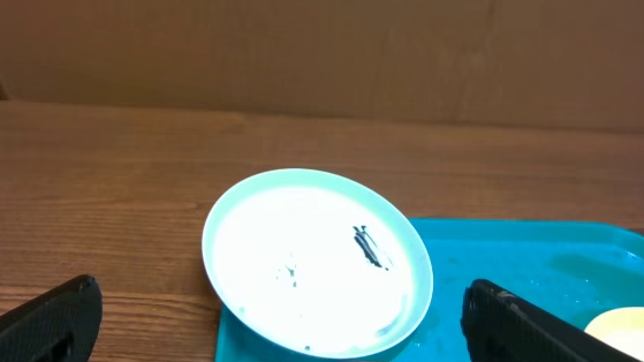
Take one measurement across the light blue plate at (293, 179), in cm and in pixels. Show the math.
Physical size ≈ 17.8 cm
Edge pixels: (207, 220), (427, 307)
Size in the image = √((427 − 207)² + (307 − 220)²) = 237 px
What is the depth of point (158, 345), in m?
0.257
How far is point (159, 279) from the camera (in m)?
0.305
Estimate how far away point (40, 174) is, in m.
0.426
